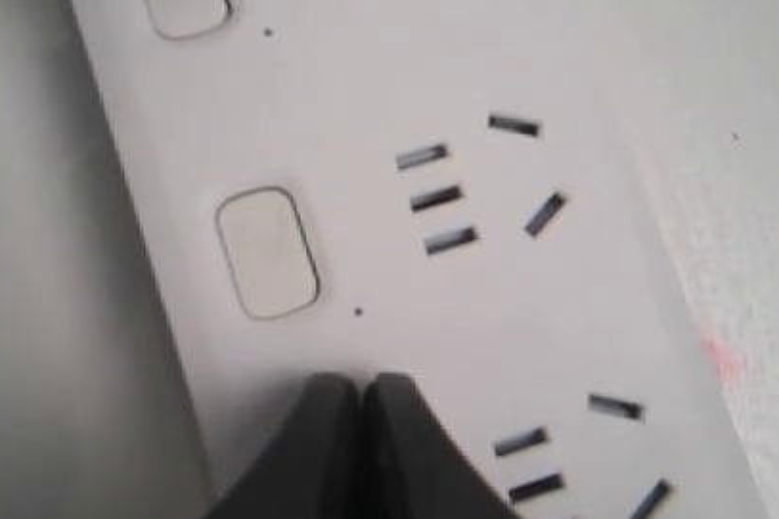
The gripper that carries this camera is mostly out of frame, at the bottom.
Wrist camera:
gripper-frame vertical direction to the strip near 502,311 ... up
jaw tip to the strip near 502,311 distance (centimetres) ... 3.0
